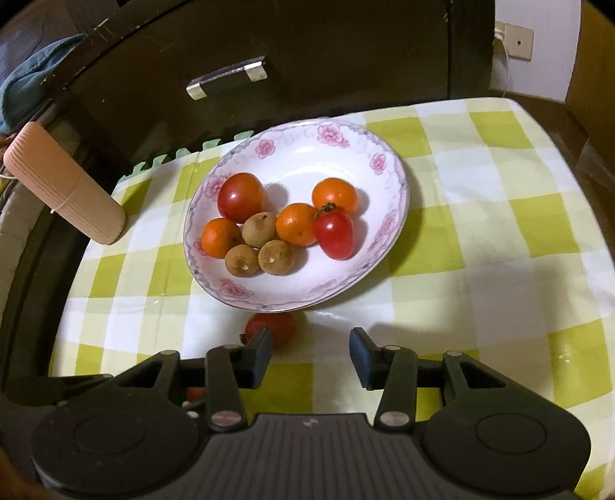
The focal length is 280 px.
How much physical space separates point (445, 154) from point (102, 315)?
0.383 m

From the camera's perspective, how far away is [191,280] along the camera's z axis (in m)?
0.242

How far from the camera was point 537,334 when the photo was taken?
14.4 centimetres

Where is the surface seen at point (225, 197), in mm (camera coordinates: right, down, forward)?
(-66, -55, 215)

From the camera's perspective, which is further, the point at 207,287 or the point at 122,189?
the point at 122,189

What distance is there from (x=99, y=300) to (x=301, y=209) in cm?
25.7

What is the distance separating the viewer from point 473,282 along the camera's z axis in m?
0.175

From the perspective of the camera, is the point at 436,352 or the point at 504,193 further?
the point at 504,193

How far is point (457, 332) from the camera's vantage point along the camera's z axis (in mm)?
166

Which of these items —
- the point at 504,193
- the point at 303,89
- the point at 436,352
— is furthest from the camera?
the point at 303,89

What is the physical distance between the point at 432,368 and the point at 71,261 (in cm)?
44.1

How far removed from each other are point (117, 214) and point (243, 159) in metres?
0.178

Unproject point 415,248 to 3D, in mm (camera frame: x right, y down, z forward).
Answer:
(78, -13, 198)

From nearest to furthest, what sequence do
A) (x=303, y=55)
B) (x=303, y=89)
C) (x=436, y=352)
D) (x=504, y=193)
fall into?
1. (x=436, y=352)
2. (x=504, y=193)
3. (x=303, y=55)
4. (x=303, y=89)

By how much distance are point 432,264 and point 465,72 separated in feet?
0.677

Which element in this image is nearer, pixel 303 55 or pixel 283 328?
pixel 283 328

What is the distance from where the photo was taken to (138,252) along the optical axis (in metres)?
0.278

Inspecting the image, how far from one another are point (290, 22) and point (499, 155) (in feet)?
0.740

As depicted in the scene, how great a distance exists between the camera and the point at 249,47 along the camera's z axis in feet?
0.705

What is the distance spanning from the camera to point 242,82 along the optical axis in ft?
0.781

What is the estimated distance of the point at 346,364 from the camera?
17.9 cm

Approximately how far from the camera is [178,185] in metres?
0.306

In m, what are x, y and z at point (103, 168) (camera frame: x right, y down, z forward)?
(-0.333, -0.160, 0.356)
